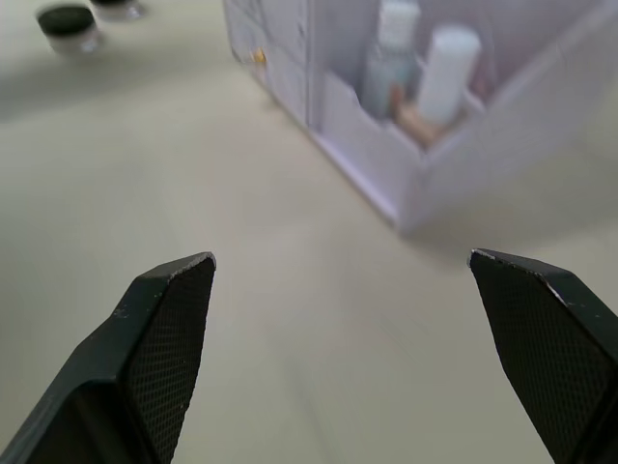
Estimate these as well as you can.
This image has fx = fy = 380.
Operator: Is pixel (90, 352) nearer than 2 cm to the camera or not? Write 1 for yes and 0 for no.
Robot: 0
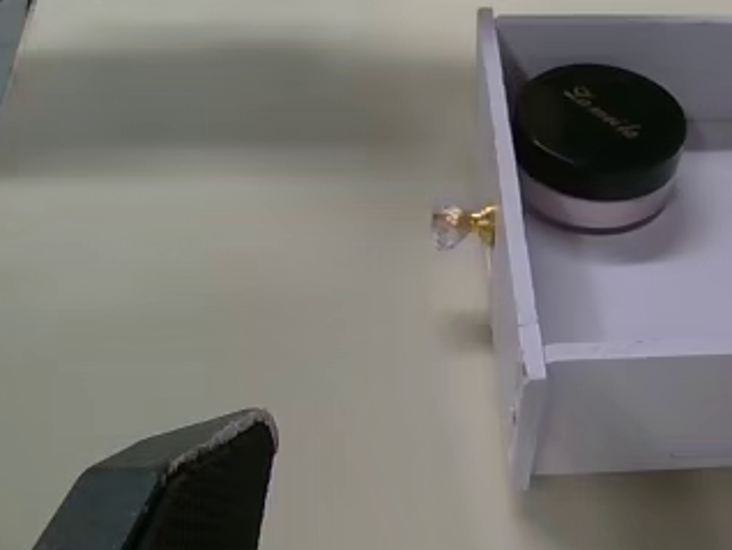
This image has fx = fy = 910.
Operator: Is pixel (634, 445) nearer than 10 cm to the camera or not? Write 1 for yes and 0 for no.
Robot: 0
